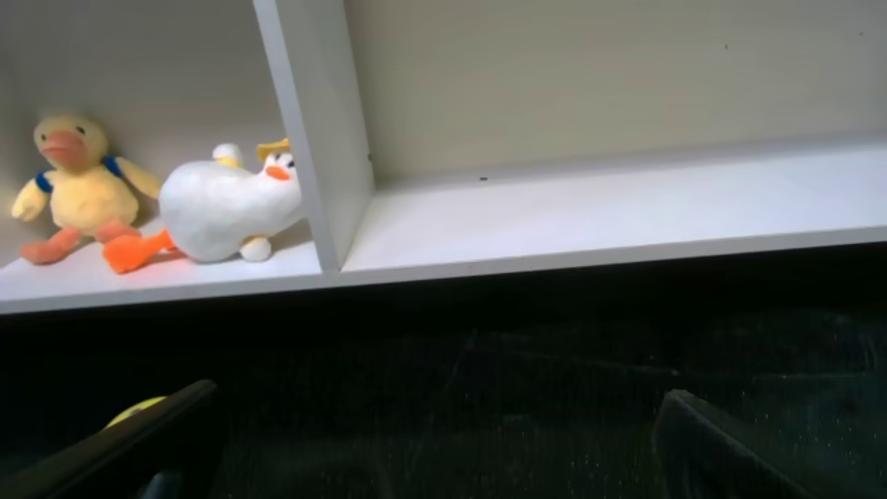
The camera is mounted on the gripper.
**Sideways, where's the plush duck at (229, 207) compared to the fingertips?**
6.0 inches to the left

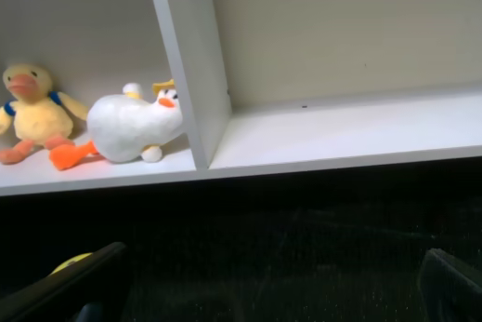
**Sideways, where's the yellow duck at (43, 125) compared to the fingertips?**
12.3 inches to the left

